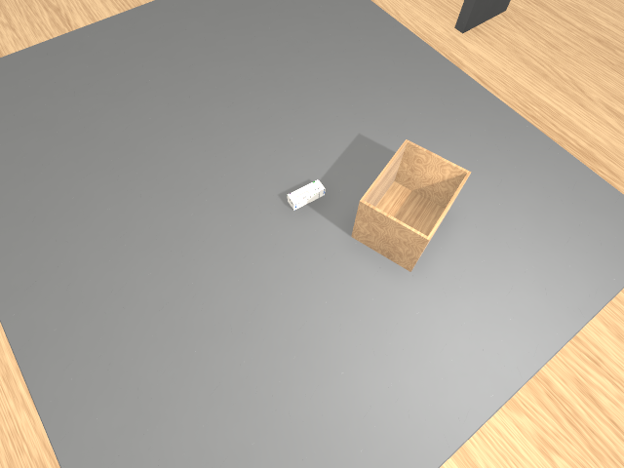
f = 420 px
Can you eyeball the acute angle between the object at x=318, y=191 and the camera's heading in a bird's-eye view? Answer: 55°.
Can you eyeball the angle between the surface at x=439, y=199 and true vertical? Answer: 2°.
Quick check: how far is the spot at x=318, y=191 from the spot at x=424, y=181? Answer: 19.2 cm.
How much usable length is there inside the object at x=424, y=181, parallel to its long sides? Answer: 14.4 cm.
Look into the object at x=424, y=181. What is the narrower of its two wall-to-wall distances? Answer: 11.1 cm.
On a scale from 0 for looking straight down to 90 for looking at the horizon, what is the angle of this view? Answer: 29°.
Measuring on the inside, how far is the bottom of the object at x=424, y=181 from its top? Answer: 11.1 cm.
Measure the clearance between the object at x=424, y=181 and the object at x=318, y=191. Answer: 8.8 cm.
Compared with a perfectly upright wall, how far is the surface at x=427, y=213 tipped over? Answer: 90°.
